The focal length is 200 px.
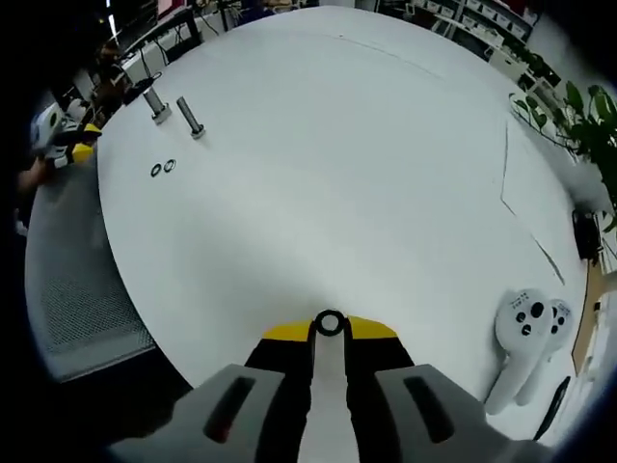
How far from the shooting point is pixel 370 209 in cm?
17.0

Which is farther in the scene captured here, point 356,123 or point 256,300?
point 356,123

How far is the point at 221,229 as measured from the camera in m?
0.165

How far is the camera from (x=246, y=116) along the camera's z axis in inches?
8.32

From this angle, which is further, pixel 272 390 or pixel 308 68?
pixel 308 68

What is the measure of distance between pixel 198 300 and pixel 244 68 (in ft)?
1.220

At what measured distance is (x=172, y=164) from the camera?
0.627 ft

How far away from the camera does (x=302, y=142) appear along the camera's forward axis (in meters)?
0.194

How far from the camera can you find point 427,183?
17.9cm

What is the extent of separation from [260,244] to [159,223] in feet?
0.413

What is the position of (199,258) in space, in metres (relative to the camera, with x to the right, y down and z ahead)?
(-0.109, 0.026, 0.156)

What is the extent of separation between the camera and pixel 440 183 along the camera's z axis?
0.180 m

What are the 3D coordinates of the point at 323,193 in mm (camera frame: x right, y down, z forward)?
(2, -31, 175)

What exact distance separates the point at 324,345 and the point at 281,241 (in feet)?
0.292

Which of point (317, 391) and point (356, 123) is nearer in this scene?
point (317, 391)

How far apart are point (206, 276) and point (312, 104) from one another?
0.727 feet

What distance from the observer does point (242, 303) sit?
145 millimetres
